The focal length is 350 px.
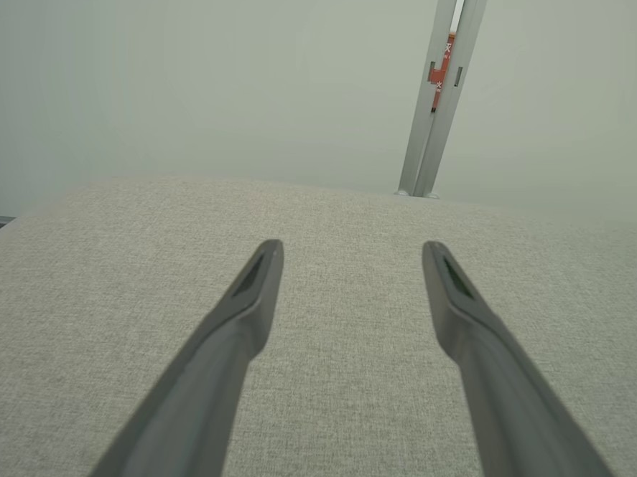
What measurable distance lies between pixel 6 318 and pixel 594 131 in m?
0.923

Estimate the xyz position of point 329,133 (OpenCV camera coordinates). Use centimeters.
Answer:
(2.4, -21.4, 70.2)

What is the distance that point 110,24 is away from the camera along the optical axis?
24.22 inches

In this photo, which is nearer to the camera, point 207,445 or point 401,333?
point 207,445

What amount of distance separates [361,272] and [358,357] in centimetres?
8.5

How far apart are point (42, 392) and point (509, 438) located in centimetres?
24.2

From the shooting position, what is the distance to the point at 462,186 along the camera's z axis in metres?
0.750

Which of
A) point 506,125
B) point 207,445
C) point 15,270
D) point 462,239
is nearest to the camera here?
point 207,445

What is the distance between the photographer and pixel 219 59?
638 mm

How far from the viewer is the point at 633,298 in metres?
0.291

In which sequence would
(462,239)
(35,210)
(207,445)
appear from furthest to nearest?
(35,210) → (462,239) → (207,445)

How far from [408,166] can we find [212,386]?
722 millimetres

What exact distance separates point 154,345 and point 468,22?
67.4cm

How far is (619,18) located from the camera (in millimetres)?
553

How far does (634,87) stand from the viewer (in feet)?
2.010

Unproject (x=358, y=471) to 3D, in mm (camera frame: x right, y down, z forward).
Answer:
(20, 118, 175)

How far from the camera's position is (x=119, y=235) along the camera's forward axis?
0.325 meters

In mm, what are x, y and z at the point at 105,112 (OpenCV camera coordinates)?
(-420, -250, 702)

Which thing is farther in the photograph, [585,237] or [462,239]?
[585,237]

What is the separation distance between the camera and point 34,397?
19.7 centimetres

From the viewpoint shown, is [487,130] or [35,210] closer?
[35,210]

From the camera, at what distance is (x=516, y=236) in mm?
370

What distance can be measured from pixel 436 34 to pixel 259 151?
15.72 inches
